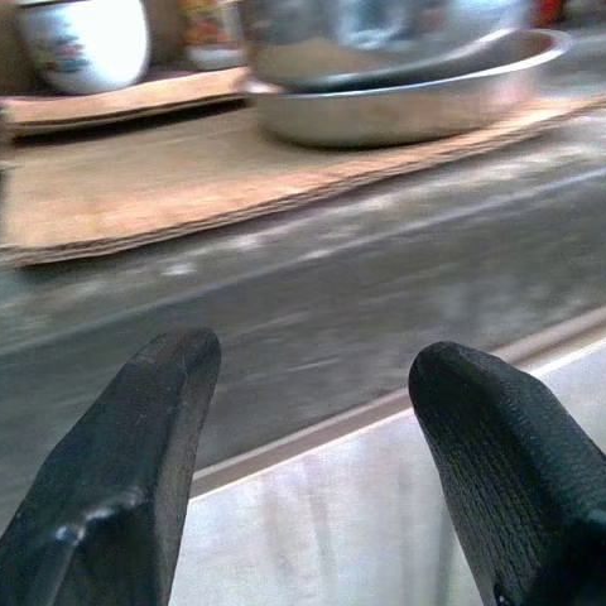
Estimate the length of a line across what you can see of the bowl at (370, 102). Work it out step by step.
Physical span ≈ 12.8 cm
Edge pixels: (260, 121), (538, 74)
Span in the image = √((538 - 260)² + (121 - 74)²) = 282 px
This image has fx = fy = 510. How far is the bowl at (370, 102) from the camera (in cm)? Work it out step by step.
Depth = focal length · physical span / span in the image = 510 · 12.8 / 282 = 23.1 cm
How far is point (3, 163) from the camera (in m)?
0.282
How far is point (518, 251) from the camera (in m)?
0.202
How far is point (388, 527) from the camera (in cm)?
26.7
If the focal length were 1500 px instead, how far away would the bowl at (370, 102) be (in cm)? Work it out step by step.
Depth = focal length · physical span / span in the image = 1500 · 12.8 / 282 = 68.1 cm
